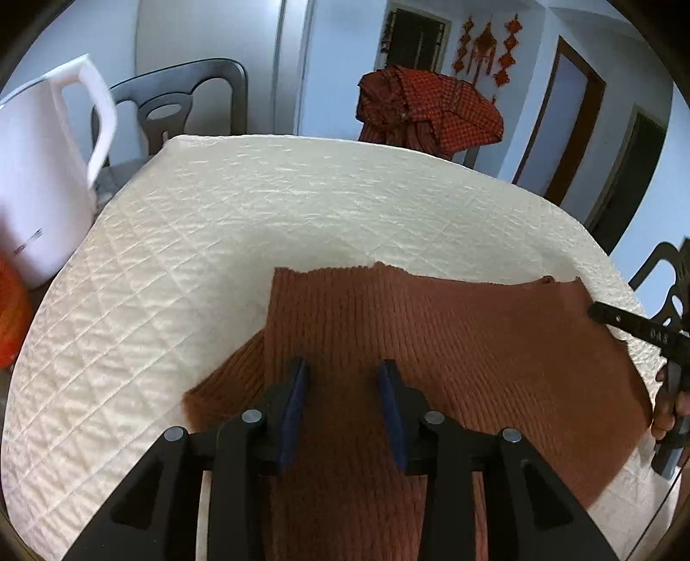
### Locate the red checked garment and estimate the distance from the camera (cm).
(431, 108), 62.9 cm

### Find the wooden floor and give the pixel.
not in the image

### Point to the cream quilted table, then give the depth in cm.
(302, 203), 24.4 cm

